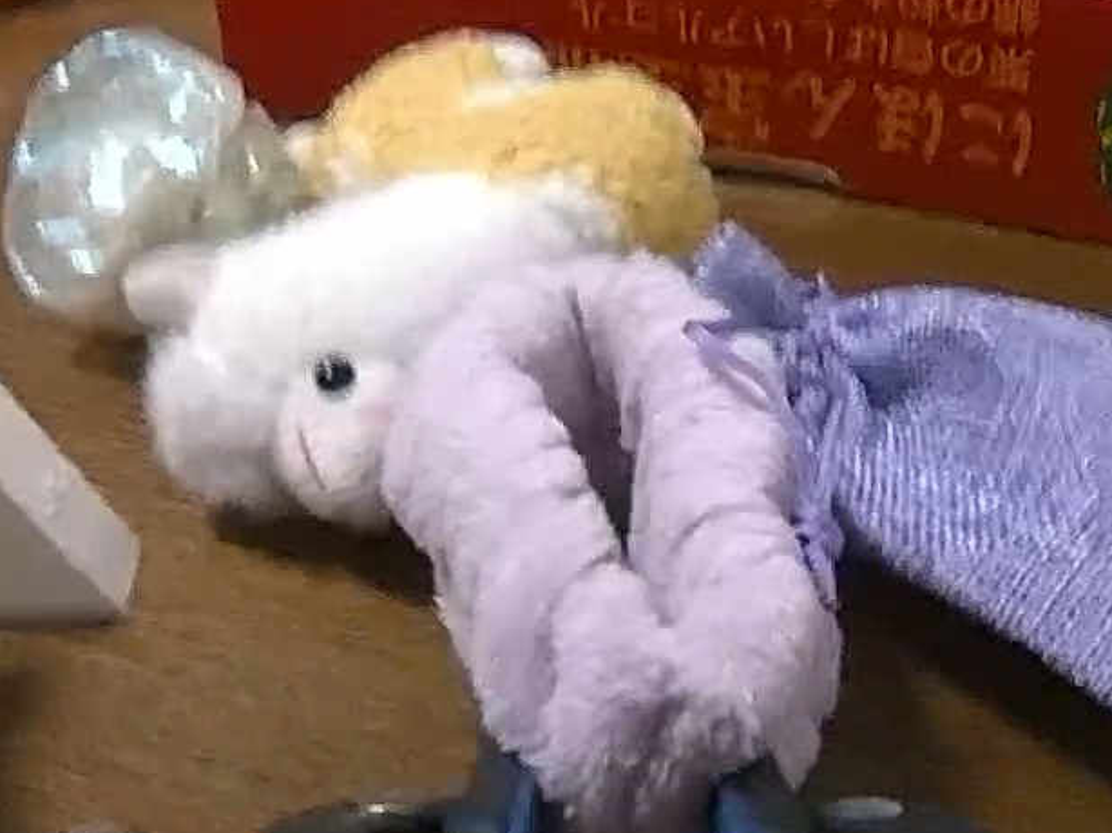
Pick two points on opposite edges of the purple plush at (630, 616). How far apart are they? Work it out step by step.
Actual span ≈ 3.6 cm
Edge pixels: (468, 673), (804, 555)
Span in pixels = √((804 - 468)² + (673 - 555)²) = 356 px
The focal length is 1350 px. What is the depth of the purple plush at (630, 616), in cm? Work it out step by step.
Distance = focal length · actual span / span in pixels = 1350 · 3.6 / 356 = 13.7 cm
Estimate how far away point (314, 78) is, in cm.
39.0
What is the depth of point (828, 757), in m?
0.194
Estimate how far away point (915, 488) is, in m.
0.192
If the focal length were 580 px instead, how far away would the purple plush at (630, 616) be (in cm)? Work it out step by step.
Distance = focal length · actual span / span in pixels = 580 · 3.6 / 356 = 5.9 cm
